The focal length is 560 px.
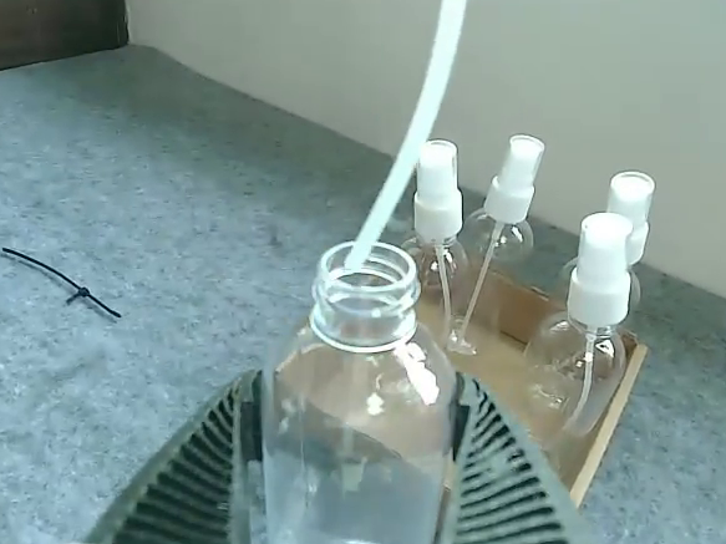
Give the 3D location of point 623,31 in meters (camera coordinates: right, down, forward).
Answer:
(0.187, -0.172, 0.404)

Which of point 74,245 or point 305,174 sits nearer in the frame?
point 74,245

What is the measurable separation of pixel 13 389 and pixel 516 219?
0.28 m

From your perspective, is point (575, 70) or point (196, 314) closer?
point (196, 314)

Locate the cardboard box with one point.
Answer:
(609, 400)

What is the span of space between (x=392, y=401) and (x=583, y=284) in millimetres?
132

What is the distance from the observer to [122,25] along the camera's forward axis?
0.72 metres

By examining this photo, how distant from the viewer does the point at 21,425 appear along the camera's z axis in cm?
28.0

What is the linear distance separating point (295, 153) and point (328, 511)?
463 millimetres

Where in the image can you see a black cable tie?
(82, 291)

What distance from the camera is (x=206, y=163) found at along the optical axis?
1.674ft

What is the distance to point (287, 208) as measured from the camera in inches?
18.32

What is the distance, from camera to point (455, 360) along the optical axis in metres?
0.35

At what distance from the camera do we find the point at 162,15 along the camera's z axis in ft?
2.24

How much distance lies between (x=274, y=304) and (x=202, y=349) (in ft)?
0.19

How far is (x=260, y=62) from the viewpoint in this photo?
62.2cm

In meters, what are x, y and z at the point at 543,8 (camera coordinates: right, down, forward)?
(0.137, -0.200, 0.428)

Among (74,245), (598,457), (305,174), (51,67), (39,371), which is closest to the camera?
(598,457)

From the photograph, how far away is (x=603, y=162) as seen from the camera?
17.75 inches

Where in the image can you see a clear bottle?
(359, 407)
